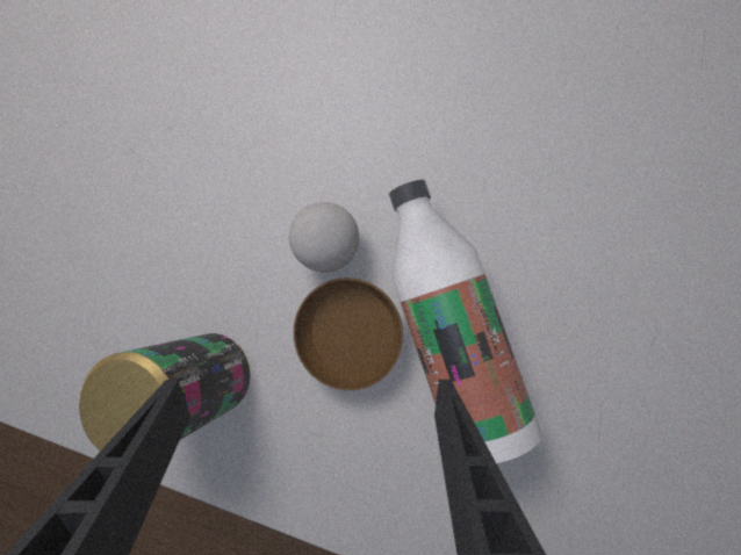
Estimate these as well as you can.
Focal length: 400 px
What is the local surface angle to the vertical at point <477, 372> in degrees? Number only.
82

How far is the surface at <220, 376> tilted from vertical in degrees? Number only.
0

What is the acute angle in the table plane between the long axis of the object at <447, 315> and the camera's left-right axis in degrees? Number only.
71

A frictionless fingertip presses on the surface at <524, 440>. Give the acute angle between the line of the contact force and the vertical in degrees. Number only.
35

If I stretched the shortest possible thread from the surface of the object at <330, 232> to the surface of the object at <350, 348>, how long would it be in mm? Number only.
6

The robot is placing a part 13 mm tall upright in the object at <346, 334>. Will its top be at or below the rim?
Yes

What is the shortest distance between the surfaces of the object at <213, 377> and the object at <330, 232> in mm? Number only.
100

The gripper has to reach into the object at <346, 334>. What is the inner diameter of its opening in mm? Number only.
88

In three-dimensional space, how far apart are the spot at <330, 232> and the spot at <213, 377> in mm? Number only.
143

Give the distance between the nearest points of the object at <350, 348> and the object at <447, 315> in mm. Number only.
6

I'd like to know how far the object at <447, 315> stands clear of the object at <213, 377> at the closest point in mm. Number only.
152

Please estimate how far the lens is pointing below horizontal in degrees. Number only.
79

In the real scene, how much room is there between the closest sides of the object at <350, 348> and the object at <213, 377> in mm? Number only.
56

